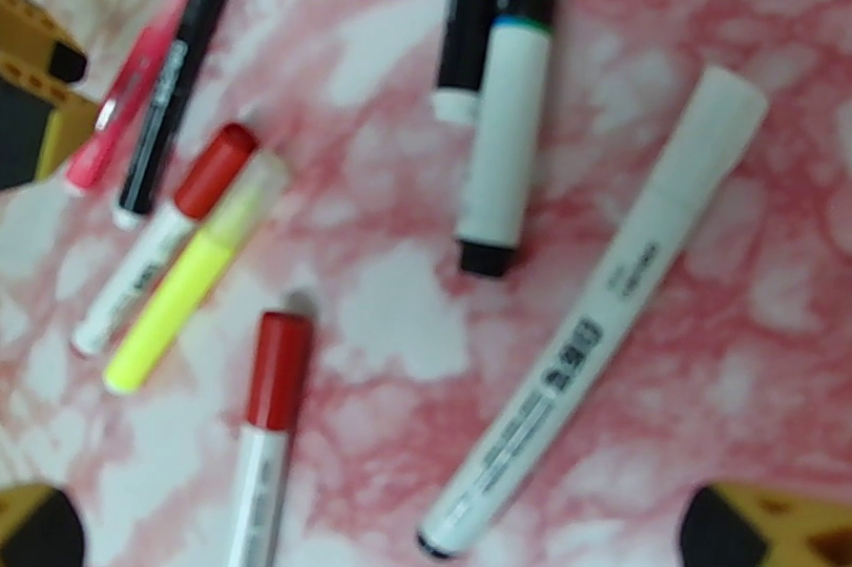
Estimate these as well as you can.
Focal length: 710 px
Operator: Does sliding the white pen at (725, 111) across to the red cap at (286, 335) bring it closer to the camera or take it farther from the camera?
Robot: farther
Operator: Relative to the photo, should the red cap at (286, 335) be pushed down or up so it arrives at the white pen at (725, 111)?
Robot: up
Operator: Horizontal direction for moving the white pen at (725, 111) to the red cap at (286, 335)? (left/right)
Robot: left
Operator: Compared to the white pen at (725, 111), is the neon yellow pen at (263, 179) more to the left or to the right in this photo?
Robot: left
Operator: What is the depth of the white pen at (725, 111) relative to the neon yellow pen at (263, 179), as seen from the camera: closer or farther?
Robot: closer
